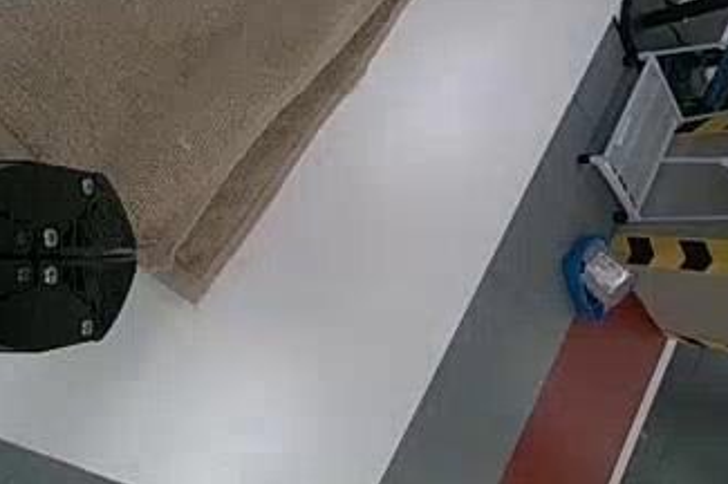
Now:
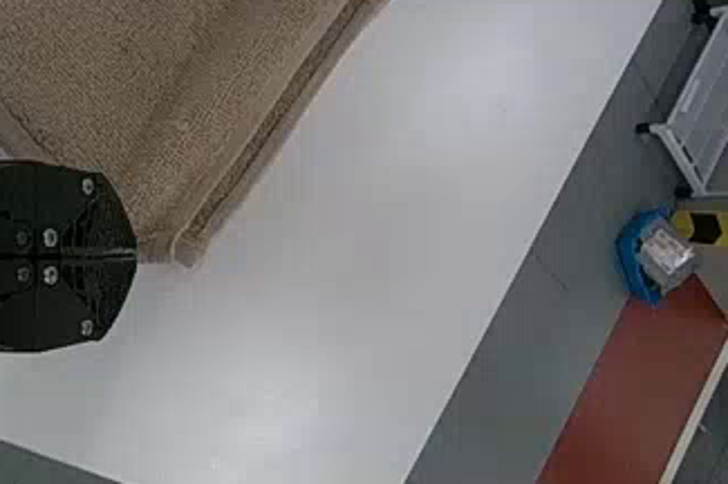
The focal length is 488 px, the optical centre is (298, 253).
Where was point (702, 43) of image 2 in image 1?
[631, 84]
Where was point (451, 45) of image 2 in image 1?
[416, 119]
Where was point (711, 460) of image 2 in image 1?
[651, 465]
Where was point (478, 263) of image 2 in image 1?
[439, 295]
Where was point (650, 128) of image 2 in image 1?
[590, 159]
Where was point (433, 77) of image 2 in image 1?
[402, 145]
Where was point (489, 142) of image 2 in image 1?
[447, 196]
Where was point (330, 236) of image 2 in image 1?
[319, 277]
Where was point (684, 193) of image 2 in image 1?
[621, 218]
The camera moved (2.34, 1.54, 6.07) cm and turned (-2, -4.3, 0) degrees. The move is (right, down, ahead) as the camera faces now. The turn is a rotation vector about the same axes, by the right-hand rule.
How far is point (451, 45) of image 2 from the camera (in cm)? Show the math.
Match in image 1: (416, 119)
Lens distortion: small
Corrected for the turn = (416, 119) rotated by (2, 4.3, 0) degrees = (457, 97)
Shift in y = 97 - 45 = 52 px
Pixels from centre = 97 - 253 = -156 px
Depth = (focal length * move down - pixels from centre * move ahead) / shift = (488 * 1.54 - (-156) * 6.07) / 52 = (751.52 - (-946.92)) / 52 = 1698.44 / 52 = 32.7 cm
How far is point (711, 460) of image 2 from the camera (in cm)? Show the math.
Match in image 1: (651, 465)
Lens distortion: small
Corrected for the turn = (651, 465) rotated by (2, 4.3, 0) degrees = (704, 457)
Shift in x = 704 - 711 = -7 px, too small to triangulate
Estimated depth ≈ 240.0 cm
